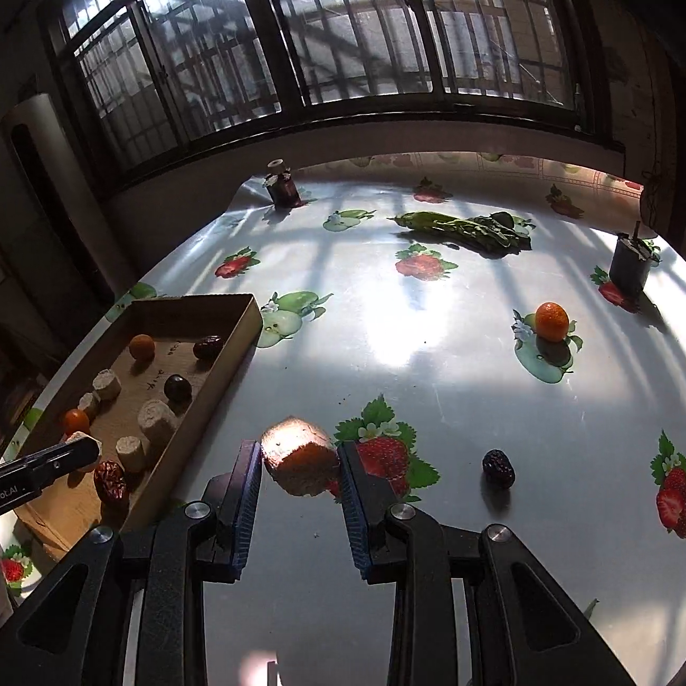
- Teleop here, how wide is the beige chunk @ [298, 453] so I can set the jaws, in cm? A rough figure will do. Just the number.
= 3
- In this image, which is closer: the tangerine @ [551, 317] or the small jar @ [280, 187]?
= tangerine
